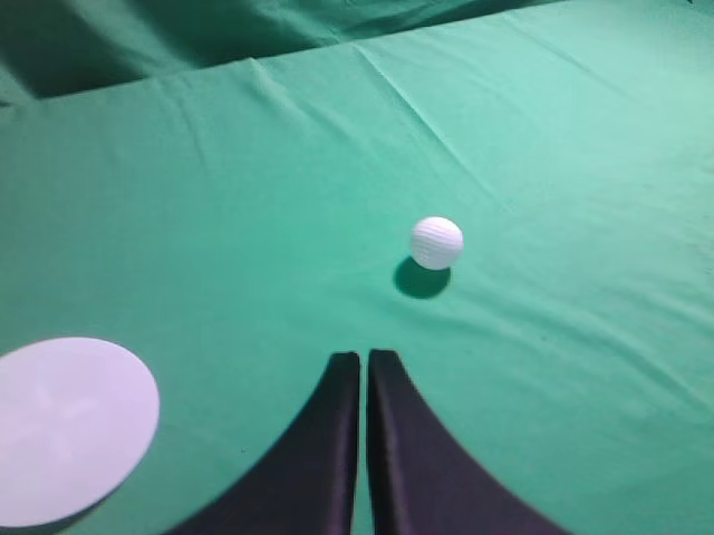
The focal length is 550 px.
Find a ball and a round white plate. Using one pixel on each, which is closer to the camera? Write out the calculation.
Ball: pixel (437, 236), depth: about 36.5 cm
Round white plate: pixel (78, 396), depth: about 31.7 cm
Comparison: 31.7 < 36.5
Answer: round white plate
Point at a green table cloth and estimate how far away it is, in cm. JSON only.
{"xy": [212, 220], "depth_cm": 42.3}
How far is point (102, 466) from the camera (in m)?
0.29
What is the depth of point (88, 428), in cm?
30.4
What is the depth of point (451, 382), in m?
0.33
